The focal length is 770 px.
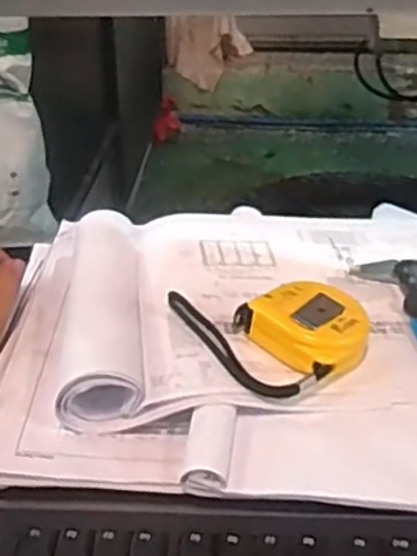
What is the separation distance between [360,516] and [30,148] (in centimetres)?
53.4

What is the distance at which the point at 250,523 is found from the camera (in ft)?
1.37

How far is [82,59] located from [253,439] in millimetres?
2343

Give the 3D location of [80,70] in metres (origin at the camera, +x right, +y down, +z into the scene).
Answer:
(-0.446, -0.722, 2.615)

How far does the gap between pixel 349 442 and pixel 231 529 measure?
0.291ft

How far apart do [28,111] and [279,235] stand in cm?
32.8

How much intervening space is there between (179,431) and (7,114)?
44.9 cm

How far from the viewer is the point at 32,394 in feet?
1.64

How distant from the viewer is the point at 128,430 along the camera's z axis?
47.2 cm

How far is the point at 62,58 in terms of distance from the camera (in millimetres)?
2540

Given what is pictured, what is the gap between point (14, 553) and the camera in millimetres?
413

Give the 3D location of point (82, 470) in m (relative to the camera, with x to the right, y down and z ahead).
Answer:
(-0.070, 0.106, 0.450)

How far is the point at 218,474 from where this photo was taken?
0.43 m

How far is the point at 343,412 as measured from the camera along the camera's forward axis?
477 millimetres

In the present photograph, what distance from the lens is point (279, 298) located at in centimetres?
50.8

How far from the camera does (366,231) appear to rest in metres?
0.65

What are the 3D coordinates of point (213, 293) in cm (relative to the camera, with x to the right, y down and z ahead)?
(0.3, 0.9, 55.3)
